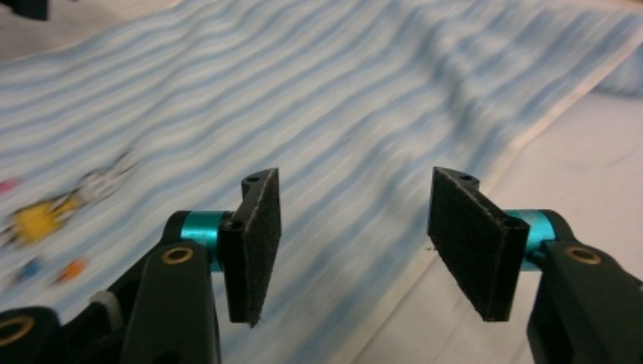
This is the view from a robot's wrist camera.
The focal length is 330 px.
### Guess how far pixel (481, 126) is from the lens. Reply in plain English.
Pixel (481, 126) appears at a camera distance of 18 cm.

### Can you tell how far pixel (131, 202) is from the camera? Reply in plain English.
Pixel (131, 202) has a depth from the camera of 15 cm.

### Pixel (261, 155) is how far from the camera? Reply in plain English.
The camera sees pixel (261, 155) at a depth of 17 cm.

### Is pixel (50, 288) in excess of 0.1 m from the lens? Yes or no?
yes

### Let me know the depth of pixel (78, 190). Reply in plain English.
Looking through the camera, pixel (78, 190) is about 15 cm away.

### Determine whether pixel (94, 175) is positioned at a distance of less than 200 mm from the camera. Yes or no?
yes

